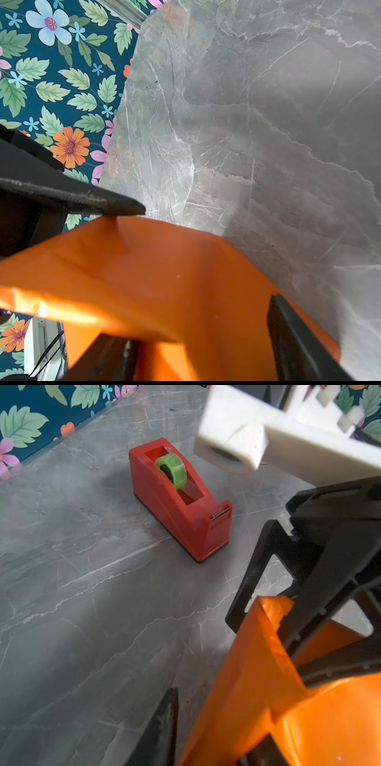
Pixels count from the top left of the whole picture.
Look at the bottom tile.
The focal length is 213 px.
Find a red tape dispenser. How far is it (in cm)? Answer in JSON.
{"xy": [178, 500], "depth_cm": 25.7}
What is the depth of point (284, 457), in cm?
10.1
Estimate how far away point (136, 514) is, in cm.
31.1
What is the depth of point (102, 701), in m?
0.201
